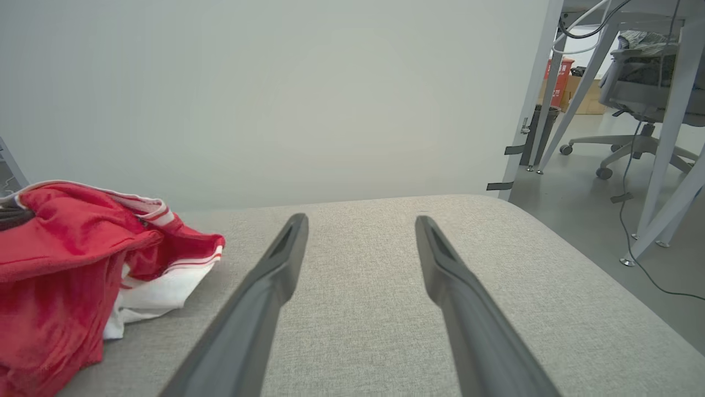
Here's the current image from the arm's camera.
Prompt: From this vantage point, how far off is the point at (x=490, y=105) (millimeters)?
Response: 543 millimeters.

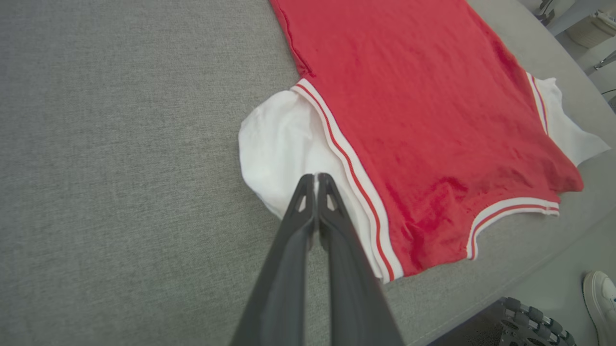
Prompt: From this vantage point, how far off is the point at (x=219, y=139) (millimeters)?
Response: 158 millimeters.

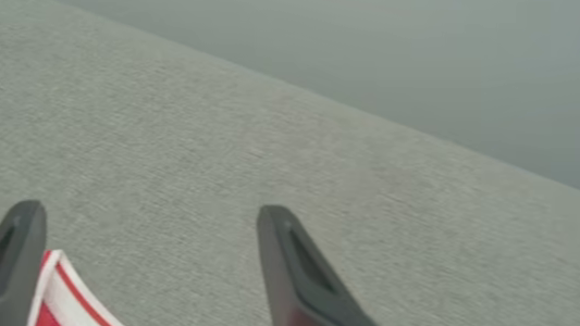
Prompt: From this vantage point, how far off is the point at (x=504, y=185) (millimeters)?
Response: 387 millimeters.

